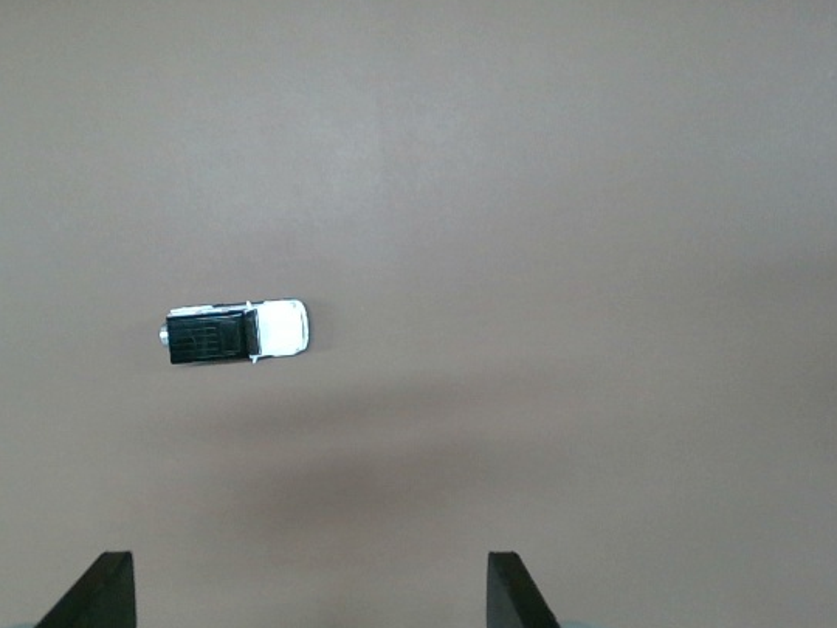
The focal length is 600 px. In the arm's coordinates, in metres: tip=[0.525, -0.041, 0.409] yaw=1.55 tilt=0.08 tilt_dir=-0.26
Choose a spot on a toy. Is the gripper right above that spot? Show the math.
Toy: at (237, 332)
Spot straight below the gripper: (347, 331)
Gap right in the picture: about -0.097 m
Gap up in the picture: about 0.007 m
Picture right, in the arm's axes = (cos(yaw), sin(yaw)) = (cos(1.55), sin(1.55)) = (0.021, 1.000)
Picture up, in the arm's axes = (-sin(yaw), cos(yaw)) = (-1.000, 0.021)
Move = gap right * picture right + gap up * picture up = -0.097 * (0.021, 1.000) + 0.007 * (-1.000, 0.021) = (-0.009, -0.097) m
New position = tip + move = (0.525, -0.041) + (-0.009, -0.097) = (0.516, -0.138) m
Length of the move = sqrt((-0.009)^2 + (-0.097)^2) = 0.097 m
Lined up (within 0.02 m)? 0.097 >= 0.02, so no
